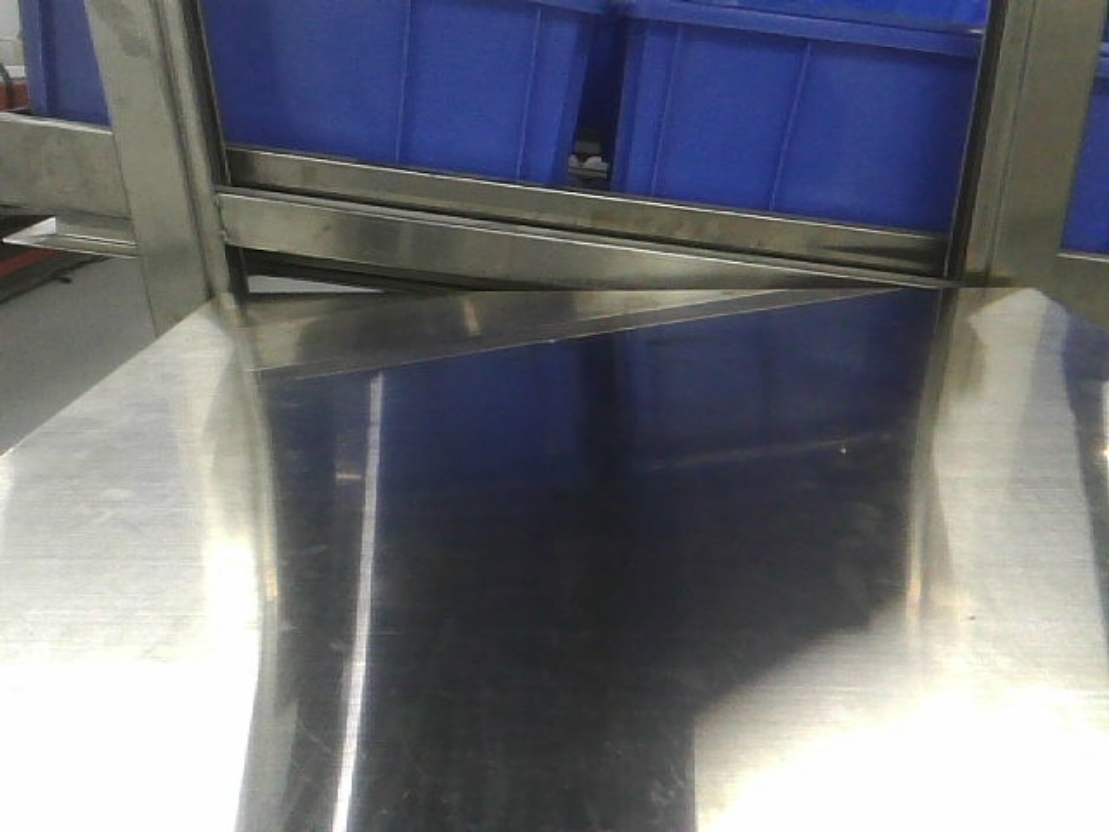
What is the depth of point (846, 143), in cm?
69.3
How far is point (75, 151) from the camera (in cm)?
67.5
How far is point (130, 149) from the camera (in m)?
0.626
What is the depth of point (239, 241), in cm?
65.8
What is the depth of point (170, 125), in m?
0.615
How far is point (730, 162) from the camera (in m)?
0.701
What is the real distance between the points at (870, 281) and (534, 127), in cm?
30.1
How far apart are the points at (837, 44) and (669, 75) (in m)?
0.129
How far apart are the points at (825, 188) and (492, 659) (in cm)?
56.5
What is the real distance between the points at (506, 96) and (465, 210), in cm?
9.8
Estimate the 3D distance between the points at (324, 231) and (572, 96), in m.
0.233
